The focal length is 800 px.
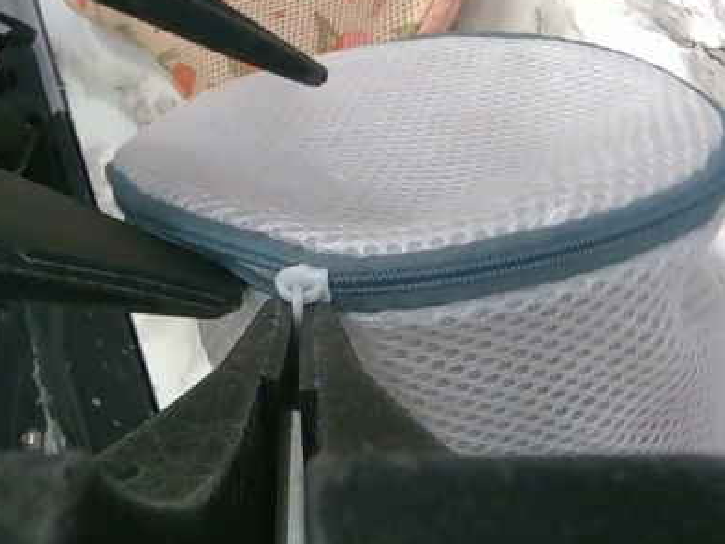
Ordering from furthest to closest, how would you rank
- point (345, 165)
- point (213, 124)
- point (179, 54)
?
point (179, 54) → point (213, 124) → point (345, 165)

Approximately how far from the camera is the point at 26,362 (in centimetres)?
44.7

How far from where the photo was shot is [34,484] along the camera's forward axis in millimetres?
34

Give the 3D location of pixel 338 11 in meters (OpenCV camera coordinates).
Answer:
(-0.012, -0.122, 0.367)

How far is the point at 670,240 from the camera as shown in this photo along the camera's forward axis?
15.5 cm

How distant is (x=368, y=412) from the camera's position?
3.63 inches

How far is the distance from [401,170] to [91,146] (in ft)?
1.183

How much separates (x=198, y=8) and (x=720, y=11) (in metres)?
0.269

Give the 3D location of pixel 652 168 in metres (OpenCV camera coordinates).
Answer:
(0.057, -0.021, 0.159)

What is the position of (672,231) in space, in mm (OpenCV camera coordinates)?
(59, -8, 154)

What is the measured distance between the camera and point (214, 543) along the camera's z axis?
47 mm

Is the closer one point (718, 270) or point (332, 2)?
point (718, 270)

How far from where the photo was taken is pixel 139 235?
159 mm

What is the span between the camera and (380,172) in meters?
0.165

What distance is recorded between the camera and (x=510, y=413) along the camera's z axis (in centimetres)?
15.8

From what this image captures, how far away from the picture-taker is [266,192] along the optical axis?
0.529ft

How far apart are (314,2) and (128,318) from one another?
0.193 metres

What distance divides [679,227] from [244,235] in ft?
0.273

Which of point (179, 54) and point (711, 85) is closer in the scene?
point (711, 85)

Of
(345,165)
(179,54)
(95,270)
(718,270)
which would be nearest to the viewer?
(95,270)

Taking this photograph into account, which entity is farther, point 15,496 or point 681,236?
point 681,236

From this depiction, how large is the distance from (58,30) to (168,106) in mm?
135

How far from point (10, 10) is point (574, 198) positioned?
53.3 cm
